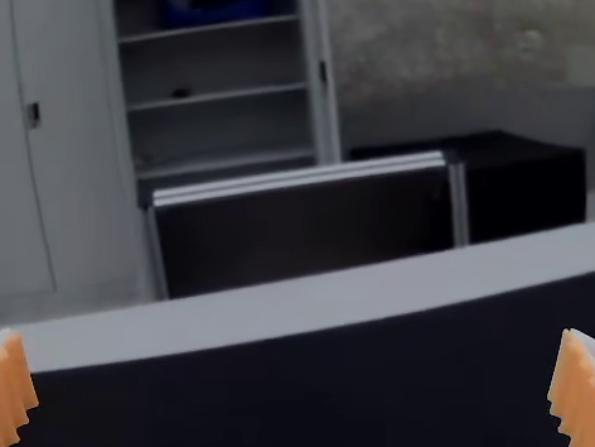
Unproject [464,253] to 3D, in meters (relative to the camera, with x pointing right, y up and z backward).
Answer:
(0.286, -0.050, -1.163)

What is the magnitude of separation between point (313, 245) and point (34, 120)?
7.288ft

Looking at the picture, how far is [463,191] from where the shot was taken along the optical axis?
174.5 centimetres

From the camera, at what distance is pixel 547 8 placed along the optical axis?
13.771 ft

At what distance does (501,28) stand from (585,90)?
776mm

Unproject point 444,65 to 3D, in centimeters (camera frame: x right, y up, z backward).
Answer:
(92.6, 100.2, -421.6)

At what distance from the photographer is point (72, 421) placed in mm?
693

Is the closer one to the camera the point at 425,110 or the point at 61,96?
the point at 61,96

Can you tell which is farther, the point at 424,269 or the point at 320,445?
the point at 424,269

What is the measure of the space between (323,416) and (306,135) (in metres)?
3.33

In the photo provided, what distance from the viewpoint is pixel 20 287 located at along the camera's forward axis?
3.54 m

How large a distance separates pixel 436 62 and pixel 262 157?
1.30m

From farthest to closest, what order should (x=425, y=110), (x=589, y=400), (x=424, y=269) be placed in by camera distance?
1. (x=425, y=110)
2. (x=424, y=269)
3. (x=589, y=400)

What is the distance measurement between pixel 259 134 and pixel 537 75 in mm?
1929

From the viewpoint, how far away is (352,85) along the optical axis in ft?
13.72

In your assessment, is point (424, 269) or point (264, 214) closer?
point (424, 269)

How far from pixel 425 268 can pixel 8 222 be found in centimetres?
293.5

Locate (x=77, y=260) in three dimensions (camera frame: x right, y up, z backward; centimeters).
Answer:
(-117.1, -19.5, -354.1)

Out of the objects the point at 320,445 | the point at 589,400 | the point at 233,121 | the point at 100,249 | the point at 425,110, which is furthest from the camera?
the point at 425,110

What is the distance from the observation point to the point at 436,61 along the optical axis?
420.4 cm

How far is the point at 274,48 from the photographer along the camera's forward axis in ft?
12.40

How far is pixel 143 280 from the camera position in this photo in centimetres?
359.9

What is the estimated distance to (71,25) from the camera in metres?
3.24
